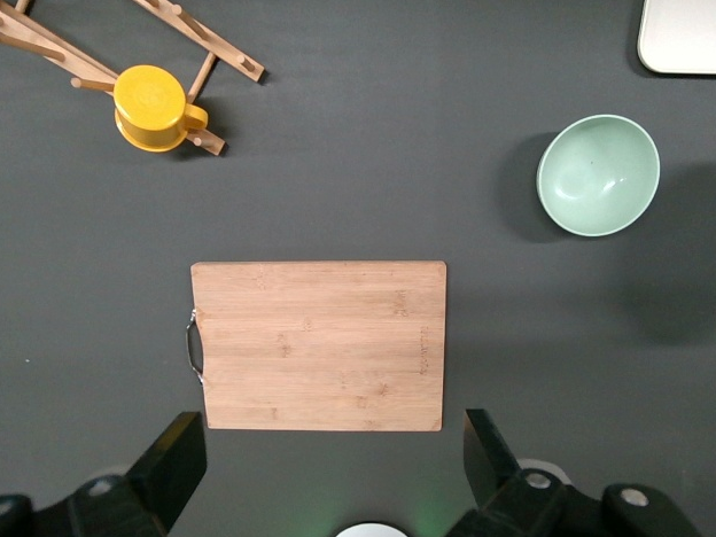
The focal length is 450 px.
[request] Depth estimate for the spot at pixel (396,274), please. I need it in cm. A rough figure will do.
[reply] Maybe 57 centimetres.
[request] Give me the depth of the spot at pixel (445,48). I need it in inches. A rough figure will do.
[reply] Looks like 21 inches.
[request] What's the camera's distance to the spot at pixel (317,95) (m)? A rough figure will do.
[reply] 0.55 metres from the camera.
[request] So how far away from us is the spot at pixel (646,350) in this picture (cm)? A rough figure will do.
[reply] Around 59 centimetres.
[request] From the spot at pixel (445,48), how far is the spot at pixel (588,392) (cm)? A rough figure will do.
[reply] 49 centimetres or so.
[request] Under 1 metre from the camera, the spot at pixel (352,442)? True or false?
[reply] True.
